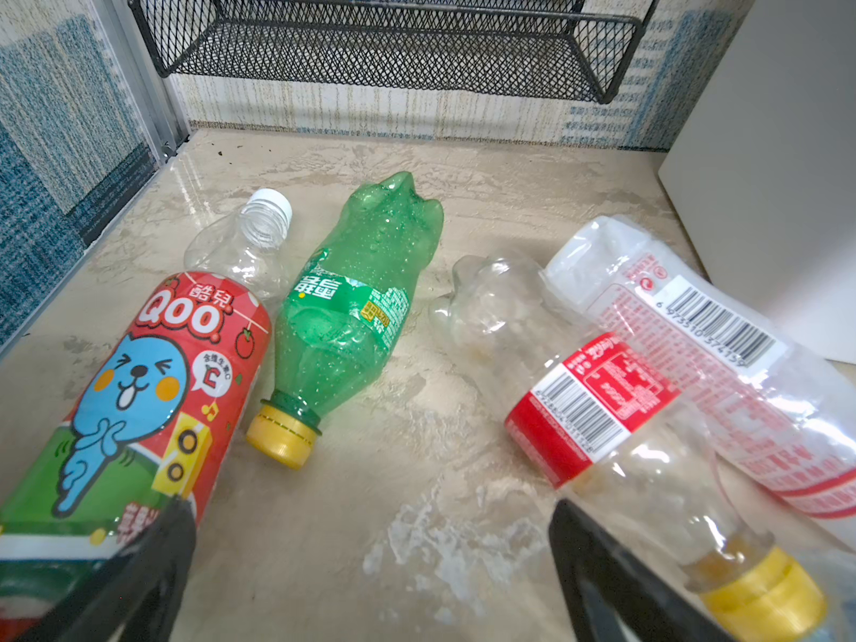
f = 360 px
The distance from the fingertips to the yellow cap at [279, 435] is 7.1 centimetres.
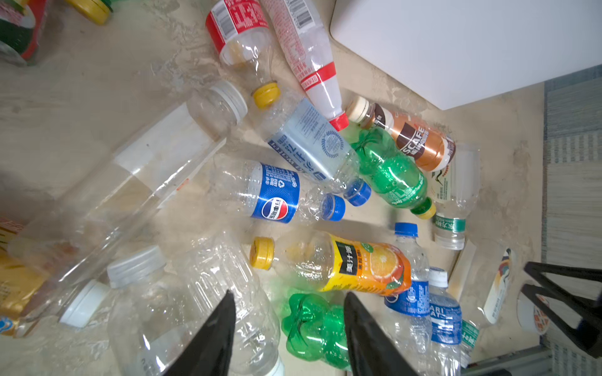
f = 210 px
The distance from the fingertips to the blue-capped bottle at [256, 190] is 11.5 centimetres.
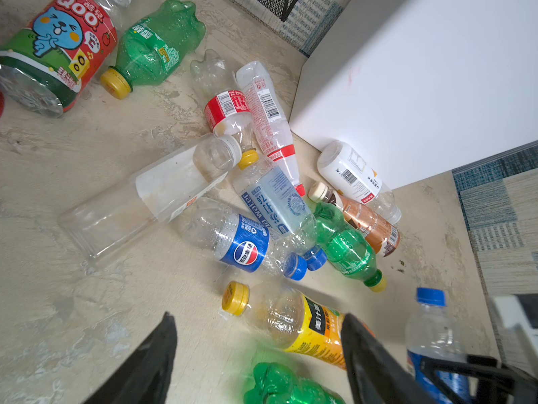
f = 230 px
The distance from the fingertips to the yellow cap at [236, 293] is 14.7 centimetres.
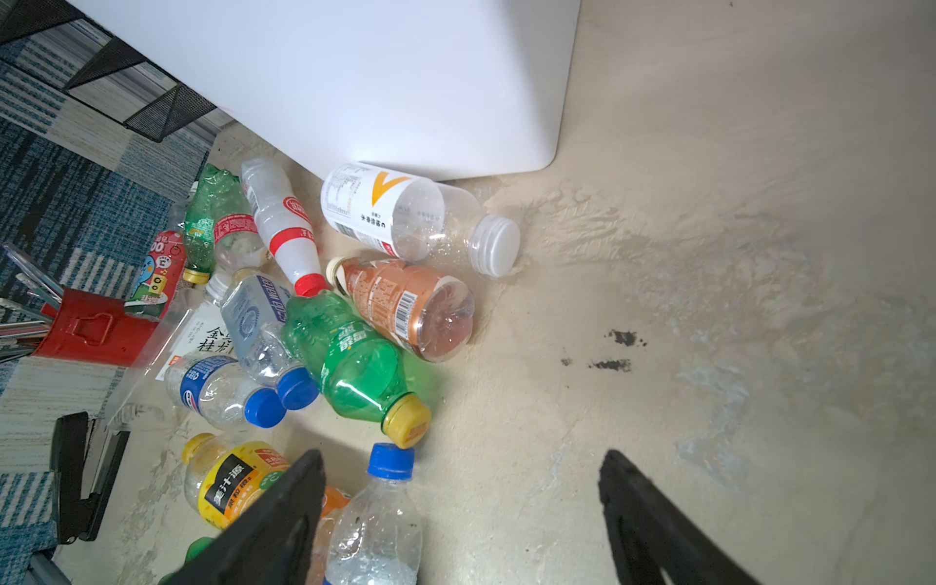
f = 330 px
The distance from the fingertips to the green bottle at [356, 362] is 16.0 centimetres.
